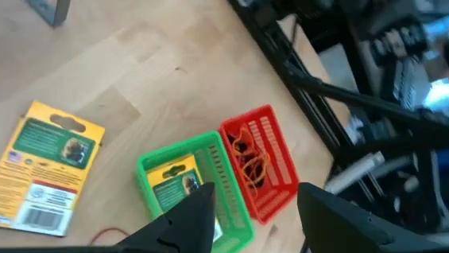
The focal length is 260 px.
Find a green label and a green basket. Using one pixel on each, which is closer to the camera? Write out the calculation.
Green label: pixel (45, 140), depth ≈ 24.7 cm
Green basket: pixel (204, 145), depth ≈ 34.1 cm
Compare the depths: 24.7 < 34.1
Closer: green label
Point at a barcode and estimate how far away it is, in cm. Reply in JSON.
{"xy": [40, 219], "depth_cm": 23.2}
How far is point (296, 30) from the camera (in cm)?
57.3
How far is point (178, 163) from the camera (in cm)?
31.9
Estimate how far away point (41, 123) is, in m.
0.248
